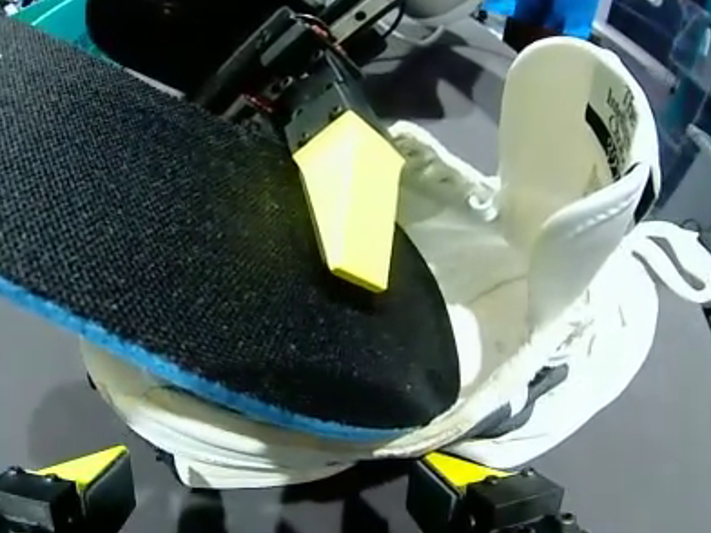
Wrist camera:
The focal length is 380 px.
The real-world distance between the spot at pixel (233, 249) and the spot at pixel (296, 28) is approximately 9.5 centimetres.
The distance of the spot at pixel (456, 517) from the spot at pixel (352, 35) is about 15.9 centimetres.
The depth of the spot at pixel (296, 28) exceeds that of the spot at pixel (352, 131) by 2.4 centimetres.
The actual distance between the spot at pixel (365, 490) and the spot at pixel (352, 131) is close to 15.4 centimetres.
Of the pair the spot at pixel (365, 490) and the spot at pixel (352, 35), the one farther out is the spot at pixel (365, 490).
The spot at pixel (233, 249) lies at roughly 6.7 centimetres from the camera.
